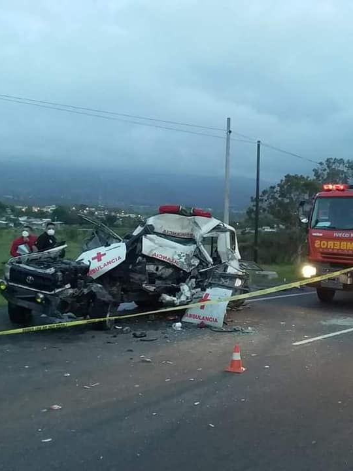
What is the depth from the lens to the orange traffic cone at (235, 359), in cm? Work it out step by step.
Edges: (237, 343), (227, 372)
Actual span parallel to the image plane ≈ 37.1 cm
Apparent span = √((237 − 227)² + (372 − 343)²) = 31 px
Focal length ≈ 580 px
Depth = focal length × actual span / apparent span = 580 × 37.1 / 31 = 694.1 cm
